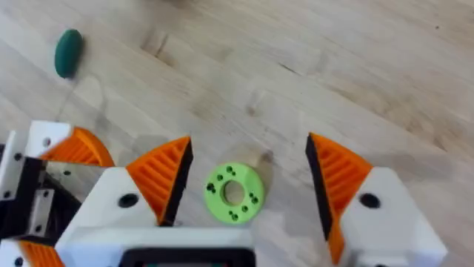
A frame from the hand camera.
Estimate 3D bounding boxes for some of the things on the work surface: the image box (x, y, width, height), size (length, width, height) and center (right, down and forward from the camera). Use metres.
green plastic ring: [204, 162, 61, 62], [0.085, 0.085, 0.021], [-0.002, 0.086, 0.400] m

